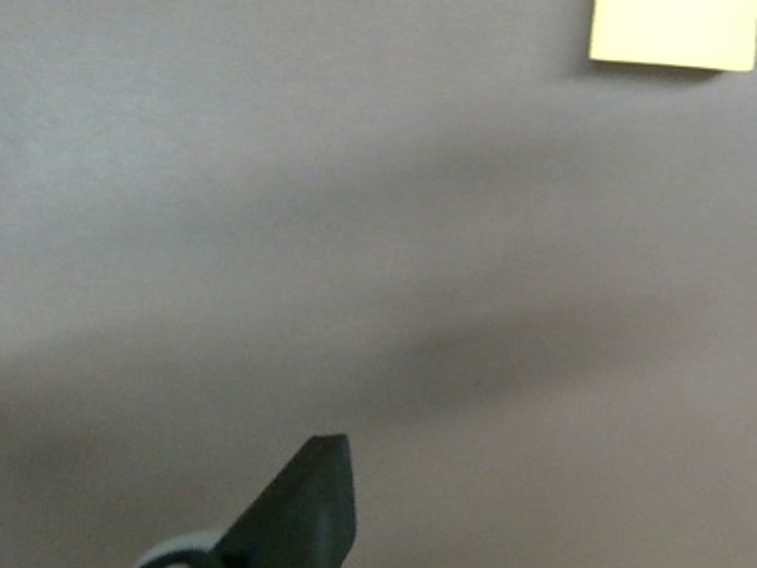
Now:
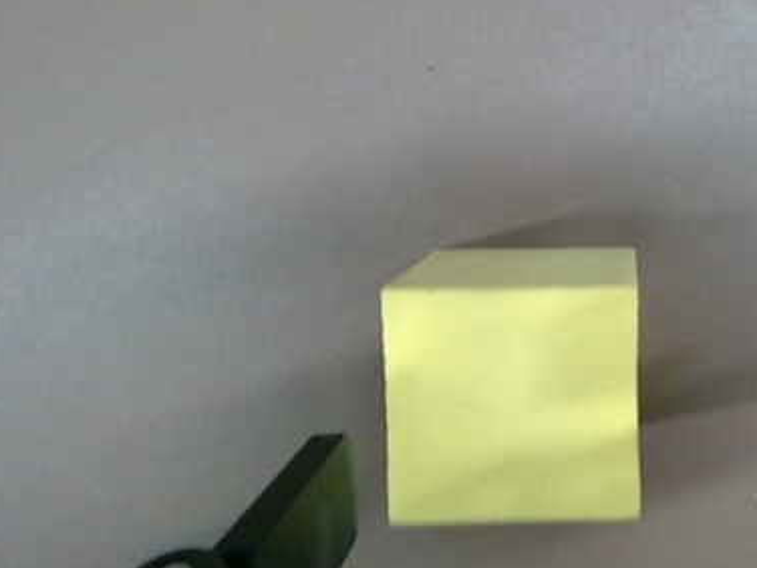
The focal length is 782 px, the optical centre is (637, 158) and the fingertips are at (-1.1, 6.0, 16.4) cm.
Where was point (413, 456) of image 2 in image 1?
[611, 10]
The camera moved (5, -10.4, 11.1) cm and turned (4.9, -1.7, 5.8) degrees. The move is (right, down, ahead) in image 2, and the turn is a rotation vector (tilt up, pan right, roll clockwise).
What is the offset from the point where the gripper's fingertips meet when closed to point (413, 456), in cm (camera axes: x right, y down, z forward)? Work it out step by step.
In image 1: (611, 10)
Lens distortion: small
With the camera's turn undone = (611, 10) rotated by (-4.9, 1.7, -5.8) degrees = (623, 80)
Disparity in y = 80 - 456 = -376 px
Pixels from centre = 80 - 158 = -78 px
Depth = (focal length * move down - pixels from centre * move ahead) / disparity = (782 * (-10.4) - (-78) * 11.1) / (-376) = (-8132.8 - (-865.8)) / (-376) = -7267 / (-376) = 19.3 cm
Right of the camera = (x - centre x) * depth / focal length = (413 - 637) * 19.3 / 782 = -5.5 cm
Down from the camera = (y - centre y) * depth / focal length = (456 - 158) * 19.3 / 782 = 7.4 cm
Offset = (right, down, depth) - fingertips = (-5.5, 7.4, 19.3) - (-1.1, 6.0, 16.4) = (-4.4, 1.4, 2.9) cm
Is that point where the fingertips would close? no
